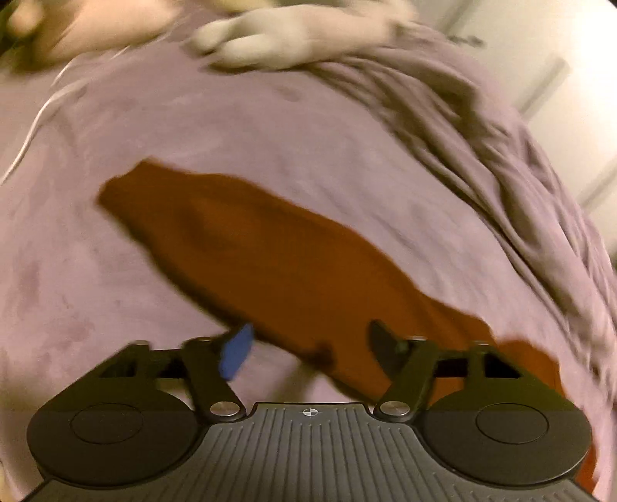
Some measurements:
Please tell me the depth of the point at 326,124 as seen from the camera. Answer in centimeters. 41.6cm
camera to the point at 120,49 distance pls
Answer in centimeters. 31.6cm
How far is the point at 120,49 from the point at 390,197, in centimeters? 51.6cm
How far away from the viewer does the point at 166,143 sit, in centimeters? 24.3cm
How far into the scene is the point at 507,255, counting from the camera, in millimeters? 481mm
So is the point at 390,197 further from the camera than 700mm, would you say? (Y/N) N
